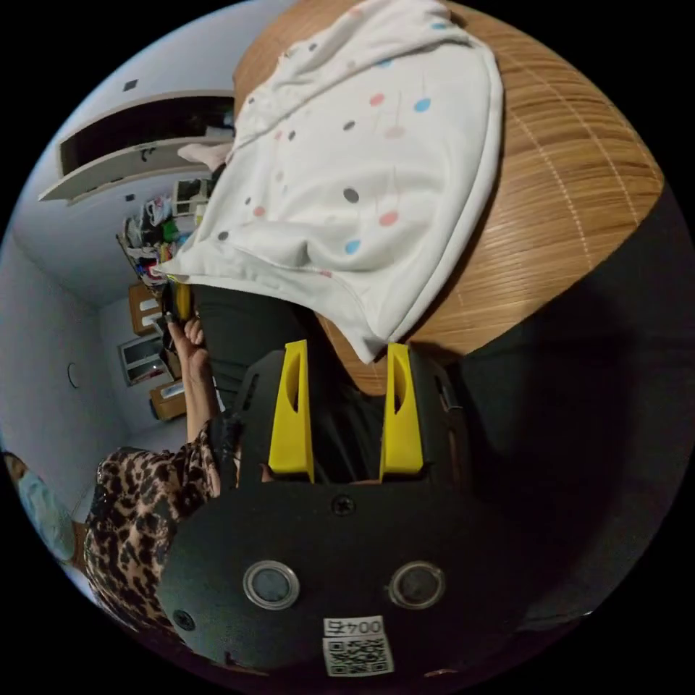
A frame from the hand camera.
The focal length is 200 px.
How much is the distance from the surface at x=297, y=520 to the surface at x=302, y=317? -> Looks like 298mm.
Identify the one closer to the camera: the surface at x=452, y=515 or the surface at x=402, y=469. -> The surface at x=452, y=515 is the nearer one.
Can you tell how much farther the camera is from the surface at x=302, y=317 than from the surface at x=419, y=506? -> Close to 271mm.
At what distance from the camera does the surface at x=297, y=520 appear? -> It's roughly 41mm from the lens.
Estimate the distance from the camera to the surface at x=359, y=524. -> Roughly 41mm from the viewpoint.
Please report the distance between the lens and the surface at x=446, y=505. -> The surface at x=446, y=505 sits about 43mm away.
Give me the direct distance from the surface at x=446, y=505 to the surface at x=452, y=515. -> roughly 4mm
